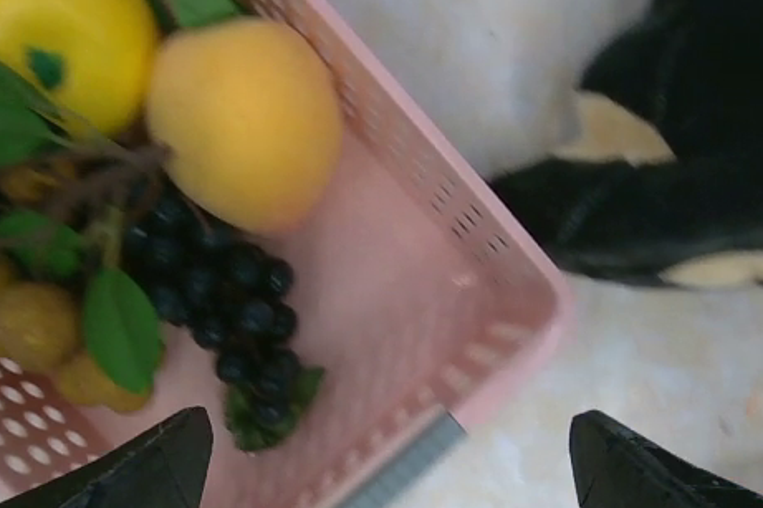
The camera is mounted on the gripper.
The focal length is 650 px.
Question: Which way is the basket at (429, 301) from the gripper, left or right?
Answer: Right.

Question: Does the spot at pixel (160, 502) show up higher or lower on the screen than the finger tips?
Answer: Lower.

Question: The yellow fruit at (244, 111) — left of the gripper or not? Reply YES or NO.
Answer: YES.

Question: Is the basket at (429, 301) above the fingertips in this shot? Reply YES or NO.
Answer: YES.

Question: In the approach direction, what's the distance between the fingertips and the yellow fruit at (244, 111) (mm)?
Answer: 135mm.

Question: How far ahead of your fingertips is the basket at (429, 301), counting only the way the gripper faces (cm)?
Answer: 14.0cm.

